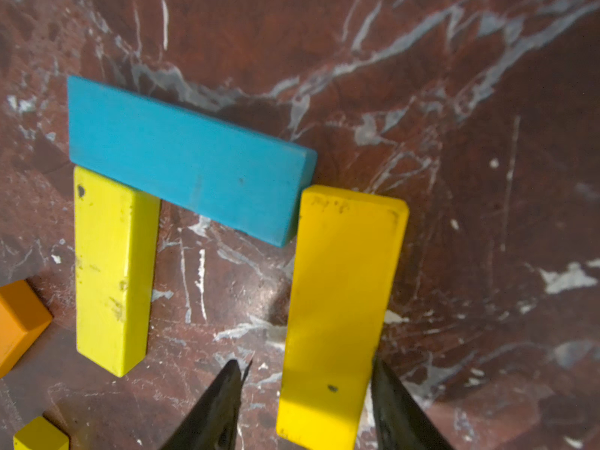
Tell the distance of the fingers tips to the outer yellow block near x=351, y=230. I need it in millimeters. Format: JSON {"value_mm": 56}
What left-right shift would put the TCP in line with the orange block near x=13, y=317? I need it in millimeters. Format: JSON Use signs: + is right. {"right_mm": -159}
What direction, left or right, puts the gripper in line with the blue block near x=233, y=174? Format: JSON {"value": "left"}
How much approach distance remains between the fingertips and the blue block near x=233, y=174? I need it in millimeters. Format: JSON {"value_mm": 14}
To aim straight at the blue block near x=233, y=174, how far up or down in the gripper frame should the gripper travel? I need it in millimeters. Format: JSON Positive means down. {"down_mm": -66}
